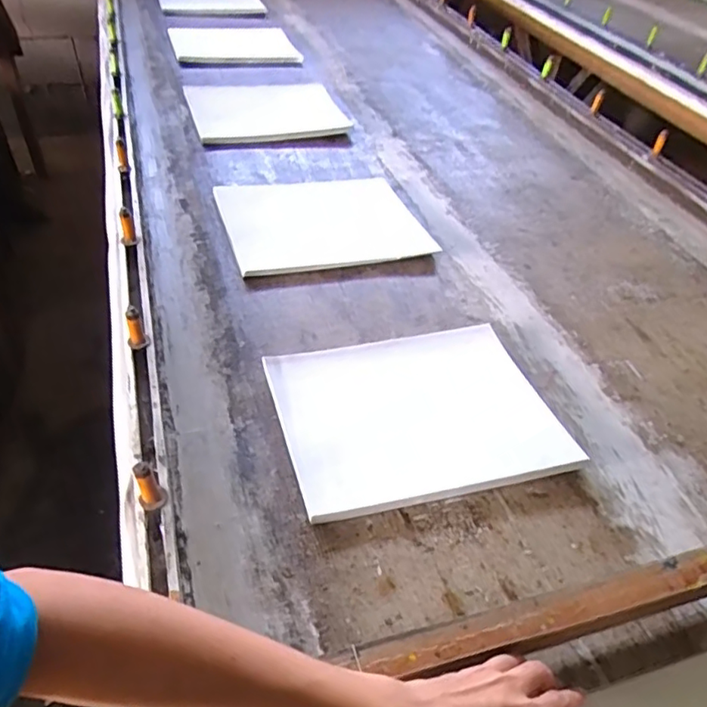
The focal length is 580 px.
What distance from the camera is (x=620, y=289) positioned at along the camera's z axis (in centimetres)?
80.4

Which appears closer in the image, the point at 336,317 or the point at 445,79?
the point at 336,317

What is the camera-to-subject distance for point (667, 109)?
1481 mm

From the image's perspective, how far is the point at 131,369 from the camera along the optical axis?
0.580 metres

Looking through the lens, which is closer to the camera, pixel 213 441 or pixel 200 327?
pixel 213 441

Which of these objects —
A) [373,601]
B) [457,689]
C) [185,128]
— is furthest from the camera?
[185,128]

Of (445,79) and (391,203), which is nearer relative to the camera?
(391,203)

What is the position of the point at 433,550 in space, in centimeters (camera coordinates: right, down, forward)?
(6.8, 16.8, 48.5)

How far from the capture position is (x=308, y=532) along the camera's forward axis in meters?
0.484

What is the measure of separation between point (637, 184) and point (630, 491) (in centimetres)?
74.0

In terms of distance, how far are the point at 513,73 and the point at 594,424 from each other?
1100 mm

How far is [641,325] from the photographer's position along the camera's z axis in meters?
0.752

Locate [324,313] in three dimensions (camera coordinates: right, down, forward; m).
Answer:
(-0.037, -0.048, 0.705)

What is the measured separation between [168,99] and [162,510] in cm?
97.7

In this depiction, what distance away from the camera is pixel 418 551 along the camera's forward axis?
0.484 meters

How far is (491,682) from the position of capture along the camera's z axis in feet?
1.136

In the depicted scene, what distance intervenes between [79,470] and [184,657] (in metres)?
1.299

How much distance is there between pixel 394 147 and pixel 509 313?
486mm

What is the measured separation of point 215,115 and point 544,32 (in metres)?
1.305

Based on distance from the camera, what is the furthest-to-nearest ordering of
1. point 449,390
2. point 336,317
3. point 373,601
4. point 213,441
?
point 336,317, point 449,390, point 213,441, point 373,601

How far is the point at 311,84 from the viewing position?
4.148 ft

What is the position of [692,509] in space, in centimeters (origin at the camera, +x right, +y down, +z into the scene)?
(31.4, 14.5, 54.1)

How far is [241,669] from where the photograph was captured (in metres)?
0.291
